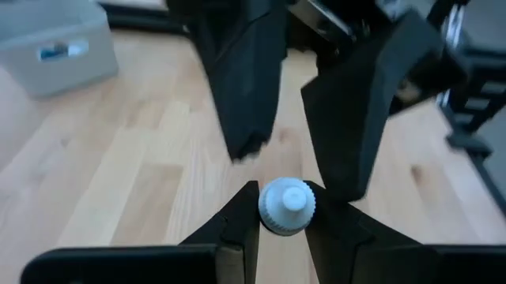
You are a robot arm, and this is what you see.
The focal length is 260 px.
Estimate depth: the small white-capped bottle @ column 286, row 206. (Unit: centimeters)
8.4 cm

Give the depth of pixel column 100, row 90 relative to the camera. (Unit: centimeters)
36.3 cm

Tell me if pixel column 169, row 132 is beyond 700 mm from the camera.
No

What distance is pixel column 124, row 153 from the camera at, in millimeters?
300 mm

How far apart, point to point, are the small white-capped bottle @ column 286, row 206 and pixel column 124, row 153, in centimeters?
27.2 cm

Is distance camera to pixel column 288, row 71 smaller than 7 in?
No

